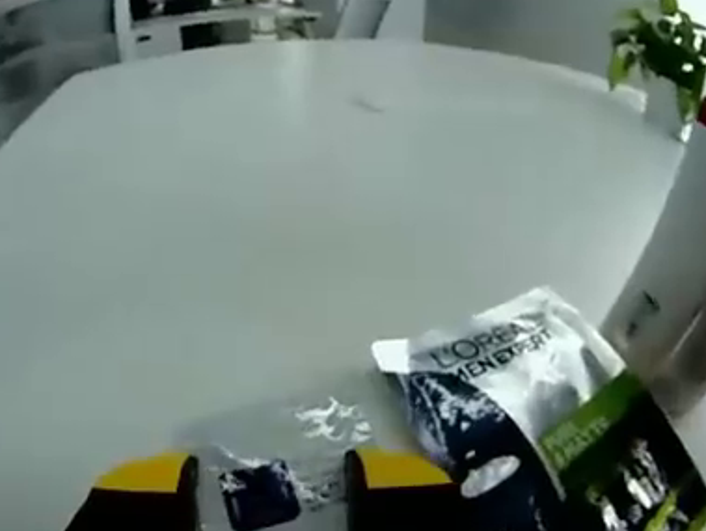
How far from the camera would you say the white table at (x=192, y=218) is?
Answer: I'd estimate 219mm.
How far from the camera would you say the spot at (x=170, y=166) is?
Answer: I'd estimate 271mm.
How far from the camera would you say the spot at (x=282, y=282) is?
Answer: I'd estimate 184mm.
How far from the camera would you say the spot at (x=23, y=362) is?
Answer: I'd estimate 125mm.
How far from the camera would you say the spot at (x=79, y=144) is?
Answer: I'd estimate 312mm.
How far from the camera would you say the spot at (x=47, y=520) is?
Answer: I'd estimate 80mm.
